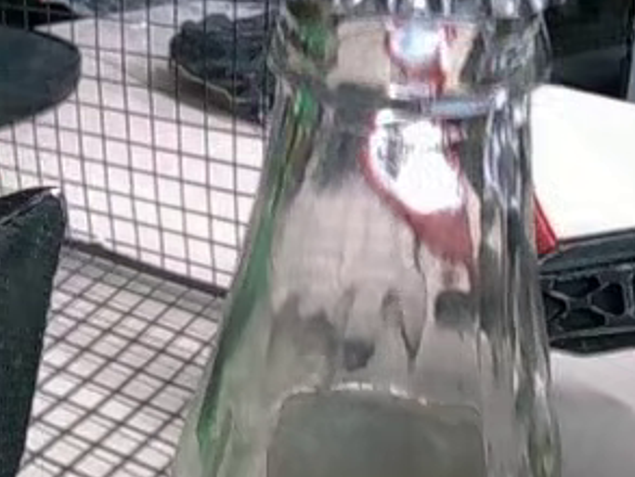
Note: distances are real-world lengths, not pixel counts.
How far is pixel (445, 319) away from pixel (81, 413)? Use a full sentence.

A straight line from pixel (445, 319) to pixel (81, 413) would be 21.2 cm long.

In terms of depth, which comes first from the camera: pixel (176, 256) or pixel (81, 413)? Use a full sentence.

Weighing pixel (176, 256) against pixel (81, 413) for camera distance, the nearer is pixel (81, 413).

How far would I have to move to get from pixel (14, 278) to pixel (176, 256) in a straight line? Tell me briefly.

Straight-line distance, pixel (14, 278) to pixel (176, 256): 29.9 cm.

